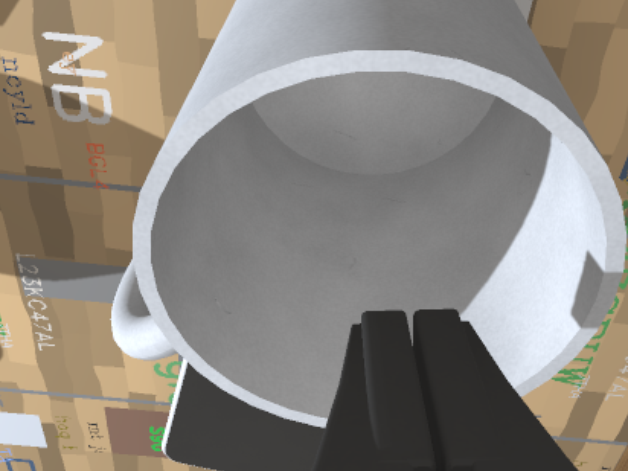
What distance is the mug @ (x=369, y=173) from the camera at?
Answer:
Approximately 8.1 inches
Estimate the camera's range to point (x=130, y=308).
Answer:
Approximately 6.2 inches
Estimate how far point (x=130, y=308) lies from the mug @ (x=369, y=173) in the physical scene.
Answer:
Approximately 3.4 inches
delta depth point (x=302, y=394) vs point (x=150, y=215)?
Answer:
Approximately 1.2 inches
